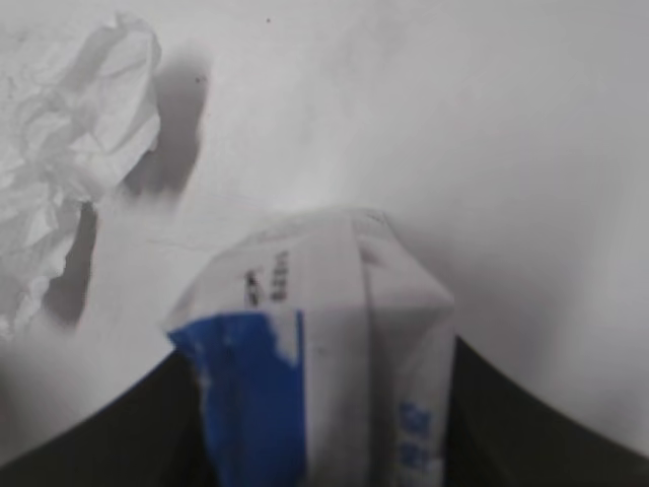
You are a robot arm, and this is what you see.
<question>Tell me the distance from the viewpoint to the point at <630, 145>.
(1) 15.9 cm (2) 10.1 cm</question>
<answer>(1) 15.9 cm</answer>
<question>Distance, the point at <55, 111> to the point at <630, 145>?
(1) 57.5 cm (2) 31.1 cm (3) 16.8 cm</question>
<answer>(3) 16.8 cm</answer>
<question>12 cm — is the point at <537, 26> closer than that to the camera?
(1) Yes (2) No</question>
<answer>(2) No</answer>
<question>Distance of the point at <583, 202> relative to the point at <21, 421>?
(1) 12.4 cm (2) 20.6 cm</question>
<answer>(2) 20.6 cm</answer>
